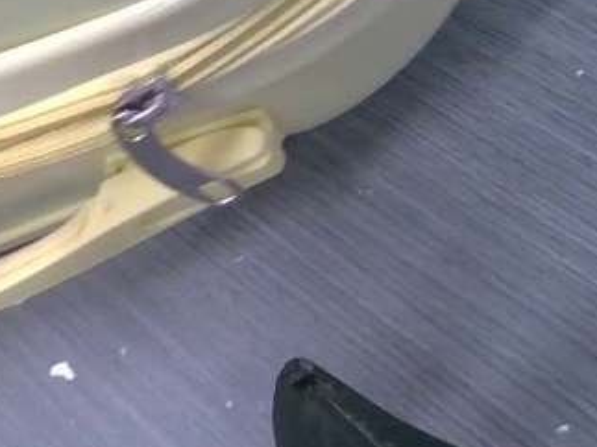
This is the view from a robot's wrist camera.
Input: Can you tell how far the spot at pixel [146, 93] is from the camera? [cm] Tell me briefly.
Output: The distance between the lens and the spot at pixel [146, 93] is 17.7cm.
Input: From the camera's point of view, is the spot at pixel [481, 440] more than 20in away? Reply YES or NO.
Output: NO
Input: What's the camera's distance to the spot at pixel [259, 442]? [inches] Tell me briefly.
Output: From the viewpoint of this photo, the spot at pixel [259, 442] is 10.8in away.
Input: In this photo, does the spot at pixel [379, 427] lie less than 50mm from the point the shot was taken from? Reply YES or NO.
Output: NO
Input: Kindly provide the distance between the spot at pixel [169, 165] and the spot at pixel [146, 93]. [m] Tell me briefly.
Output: From the spot at pixel [169, 165] to the spot at pixel [146, 93] it is 0.024m.
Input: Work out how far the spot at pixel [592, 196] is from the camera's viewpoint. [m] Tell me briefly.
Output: The distance between the lens and the spot at pixel [592, 196] is 0.265m.
